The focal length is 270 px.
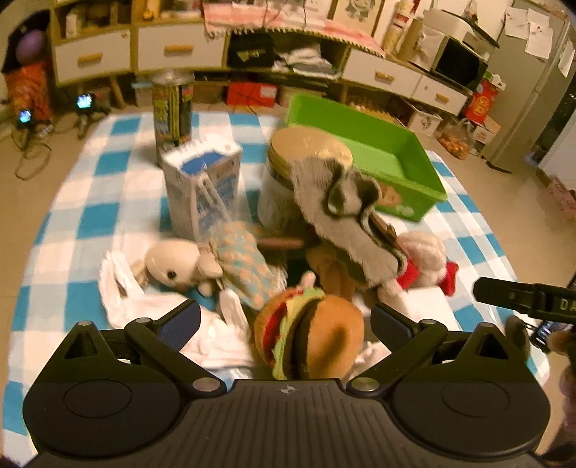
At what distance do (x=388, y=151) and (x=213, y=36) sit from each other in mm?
852

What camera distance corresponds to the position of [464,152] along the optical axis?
1402mm

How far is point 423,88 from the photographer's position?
1.188 m

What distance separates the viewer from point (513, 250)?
1011mm

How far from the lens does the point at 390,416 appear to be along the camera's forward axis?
0.153 feet

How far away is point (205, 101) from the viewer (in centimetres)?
105.7

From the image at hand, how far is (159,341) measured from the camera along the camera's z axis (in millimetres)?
79

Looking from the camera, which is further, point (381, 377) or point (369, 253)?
point (369, 253)

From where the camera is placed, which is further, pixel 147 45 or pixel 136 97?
pixel 136 97

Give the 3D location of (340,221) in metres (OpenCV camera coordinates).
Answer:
(0.042, -0.017, 0.213)

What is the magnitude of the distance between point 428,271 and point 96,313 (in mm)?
340

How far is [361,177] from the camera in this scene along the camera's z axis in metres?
0.204

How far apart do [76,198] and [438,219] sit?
553mm

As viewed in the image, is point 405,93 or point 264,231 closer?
point 264,231

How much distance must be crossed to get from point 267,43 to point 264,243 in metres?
1.057

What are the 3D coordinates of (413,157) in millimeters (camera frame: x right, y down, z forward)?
(234, -159, 442)

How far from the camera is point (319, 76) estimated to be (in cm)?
104.1
